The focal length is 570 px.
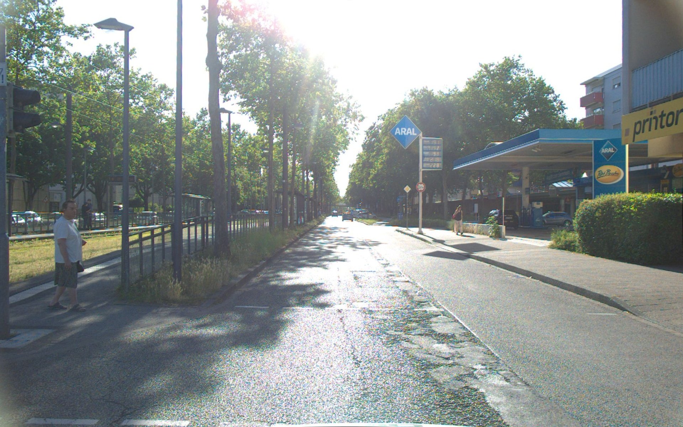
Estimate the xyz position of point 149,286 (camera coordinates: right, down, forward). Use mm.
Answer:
(-3443, 1273, 10025)

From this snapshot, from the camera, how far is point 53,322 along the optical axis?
7.49 metres

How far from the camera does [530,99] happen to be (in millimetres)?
60962

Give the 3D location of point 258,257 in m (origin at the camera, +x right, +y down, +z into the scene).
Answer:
(-2.38, 1.22, 15.50)

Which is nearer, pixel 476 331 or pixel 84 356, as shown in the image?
pixel 84 356

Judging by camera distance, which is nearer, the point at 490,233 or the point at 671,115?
the point at 671,115

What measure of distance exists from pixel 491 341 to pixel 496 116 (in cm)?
5659

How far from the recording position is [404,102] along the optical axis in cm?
7891

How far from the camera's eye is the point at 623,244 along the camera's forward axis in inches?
649

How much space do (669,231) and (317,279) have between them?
31.0 ft

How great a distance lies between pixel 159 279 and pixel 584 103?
7655 centimetres

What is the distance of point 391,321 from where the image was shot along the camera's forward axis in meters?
7.97

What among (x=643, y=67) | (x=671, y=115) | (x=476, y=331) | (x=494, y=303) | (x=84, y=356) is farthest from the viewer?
(x=643, y=67)

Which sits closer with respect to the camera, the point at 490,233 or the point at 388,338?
the point at 388,338

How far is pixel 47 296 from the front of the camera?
9457 mm

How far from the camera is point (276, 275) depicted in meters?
13.4

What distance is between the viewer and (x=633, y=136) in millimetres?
14955

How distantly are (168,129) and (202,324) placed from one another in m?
43.1

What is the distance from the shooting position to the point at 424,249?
2433 cm

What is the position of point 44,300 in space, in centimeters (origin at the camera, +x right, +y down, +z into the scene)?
(-479, 137, 911)

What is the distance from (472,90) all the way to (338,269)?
173 feet

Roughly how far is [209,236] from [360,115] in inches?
1416

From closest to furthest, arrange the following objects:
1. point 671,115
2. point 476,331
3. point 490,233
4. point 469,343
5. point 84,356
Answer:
point 84,356 < point 469,343 < point 476,331 < point 671,115 < point 490,233
